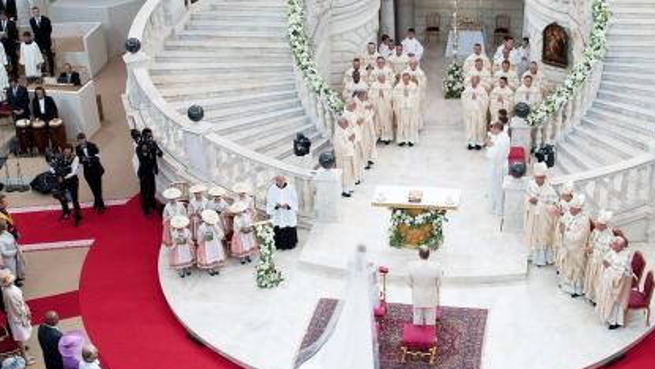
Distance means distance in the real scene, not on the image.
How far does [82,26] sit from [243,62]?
6.57 meters

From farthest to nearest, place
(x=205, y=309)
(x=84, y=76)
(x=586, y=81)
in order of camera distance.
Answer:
(x=84, y=76) → (x=586, y=81) → (x=205, y=309)

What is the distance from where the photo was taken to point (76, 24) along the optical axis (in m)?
25.2

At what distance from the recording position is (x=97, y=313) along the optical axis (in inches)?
585

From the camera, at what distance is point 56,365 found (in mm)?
12239

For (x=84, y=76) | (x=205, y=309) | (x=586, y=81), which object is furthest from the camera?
(x=84, y=76)

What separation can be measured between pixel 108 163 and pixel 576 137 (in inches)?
345

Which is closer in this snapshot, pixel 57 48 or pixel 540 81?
pixel 540 81

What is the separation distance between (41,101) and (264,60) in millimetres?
4264

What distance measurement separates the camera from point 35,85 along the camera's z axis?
2178cm

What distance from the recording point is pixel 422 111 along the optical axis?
2024 cm

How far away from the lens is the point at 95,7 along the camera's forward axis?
2632 centimetres

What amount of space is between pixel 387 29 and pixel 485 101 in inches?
237

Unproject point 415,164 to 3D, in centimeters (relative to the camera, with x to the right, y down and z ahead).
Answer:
(157, -35, 1817)

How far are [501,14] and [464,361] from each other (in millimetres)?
14055

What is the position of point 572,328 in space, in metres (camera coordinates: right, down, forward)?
(3.23, 1.90, 13.49)

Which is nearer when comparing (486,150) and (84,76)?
(486,150)

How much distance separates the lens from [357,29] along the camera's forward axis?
21618 mm

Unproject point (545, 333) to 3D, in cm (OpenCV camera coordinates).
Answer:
(286, 195, 1342)

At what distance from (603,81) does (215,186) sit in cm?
766

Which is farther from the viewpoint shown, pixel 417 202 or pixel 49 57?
pixel 49 57

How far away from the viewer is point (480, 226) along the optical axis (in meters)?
15.8

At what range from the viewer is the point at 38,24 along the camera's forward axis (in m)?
23.9
